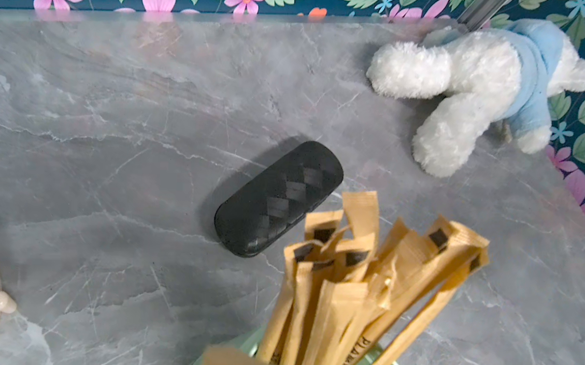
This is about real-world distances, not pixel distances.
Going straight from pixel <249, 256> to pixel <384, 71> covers 31.6 centimeters.
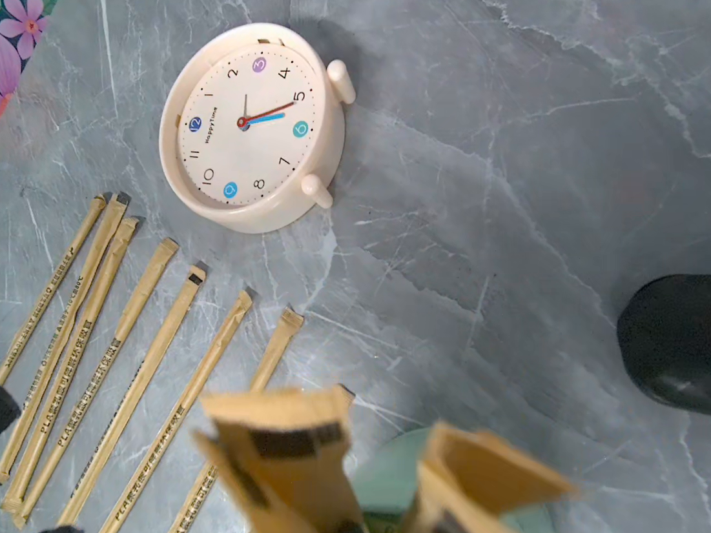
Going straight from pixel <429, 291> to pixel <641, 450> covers 12.4 centimeters.
